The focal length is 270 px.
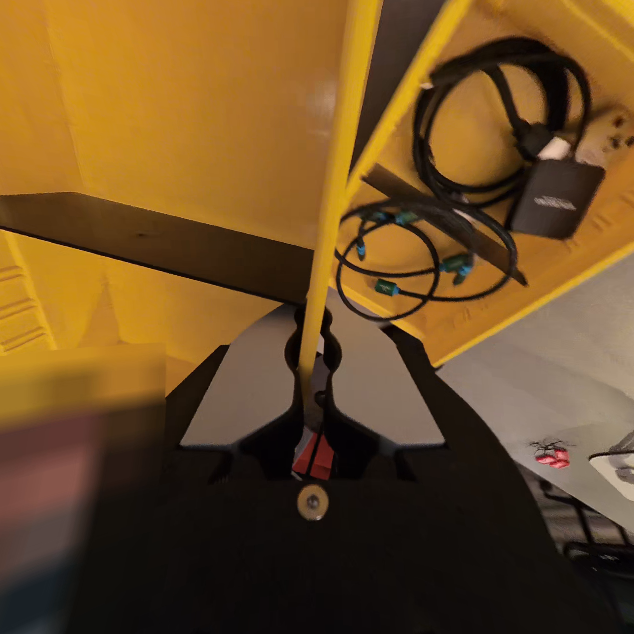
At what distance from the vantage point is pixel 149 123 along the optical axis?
14.8 centimetres

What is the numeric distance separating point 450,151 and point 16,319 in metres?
0.39

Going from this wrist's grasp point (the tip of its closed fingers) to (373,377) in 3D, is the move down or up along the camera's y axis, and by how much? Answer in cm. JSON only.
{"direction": "down", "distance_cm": 2.6}

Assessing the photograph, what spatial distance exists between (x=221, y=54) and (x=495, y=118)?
25.1 centimetres

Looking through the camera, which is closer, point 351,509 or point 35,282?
point 351,509

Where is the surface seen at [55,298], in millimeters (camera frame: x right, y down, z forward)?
(-181, -13, 184)

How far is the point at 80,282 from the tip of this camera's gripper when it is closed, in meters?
0.18

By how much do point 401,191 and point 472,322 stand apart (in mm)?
172

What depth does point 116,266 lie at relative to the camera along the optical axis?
19.3 cm

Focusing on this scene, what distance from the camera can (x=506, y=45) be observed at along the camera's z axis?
0.688 feet

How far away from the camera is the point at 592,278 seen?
31.7cm

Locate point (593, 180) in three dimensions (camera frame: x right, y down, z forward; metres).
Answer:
(0.233, -0.115, 0.224)

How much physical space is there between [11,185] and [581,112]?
423 mm

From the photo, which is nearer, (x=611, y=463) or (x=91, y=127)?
(x=91, y=127)

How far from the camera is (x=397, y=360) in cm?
8.9

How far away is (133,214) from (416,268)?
0.32 meters

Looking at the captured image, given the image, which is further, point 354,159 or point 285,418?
point 354,159

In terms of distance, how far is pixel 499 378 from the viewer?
0.46m

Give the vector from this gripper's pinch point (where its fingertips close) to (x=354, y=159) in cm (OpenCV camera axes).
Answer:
(4.4, -17.2, 15.8)

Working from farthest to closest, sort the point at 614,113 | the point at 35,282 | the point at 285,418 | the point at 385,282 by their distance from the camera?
the point at 385,282
the point at 614,113
the point at 35,282
the point at 285,418

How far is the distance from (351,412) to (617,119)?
13.24 inches

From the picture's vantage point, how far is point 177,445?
64 mm

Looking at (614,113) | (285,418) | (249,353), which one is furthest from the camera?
(614,113)

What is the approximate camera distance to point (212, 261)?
0.12m

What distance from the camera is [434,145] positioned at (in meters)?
0.27

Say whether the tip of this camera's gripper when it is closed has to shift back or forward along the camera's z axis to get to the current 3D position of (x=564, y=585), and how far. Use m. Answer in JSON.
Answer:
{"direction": "back", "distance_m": 0.101}

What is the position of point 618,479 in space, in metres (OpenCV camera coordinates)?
(0.672, 0.363, 0.593)
